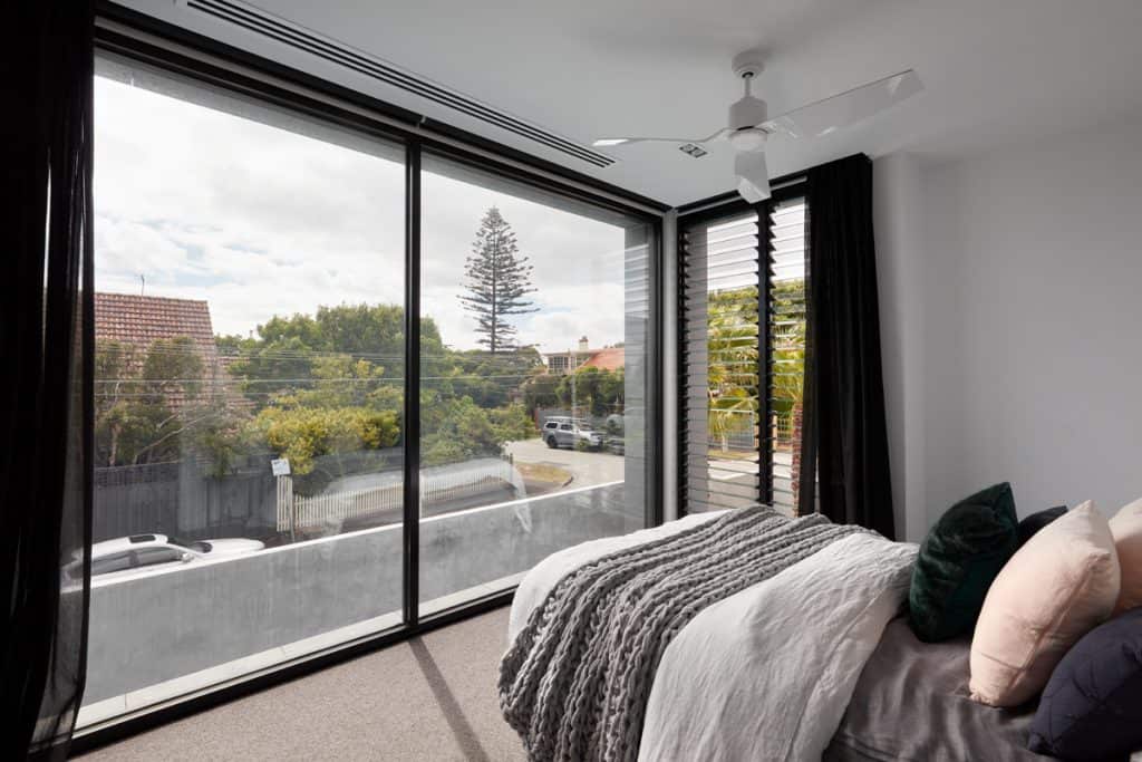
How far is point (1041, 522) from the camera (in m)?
1.730
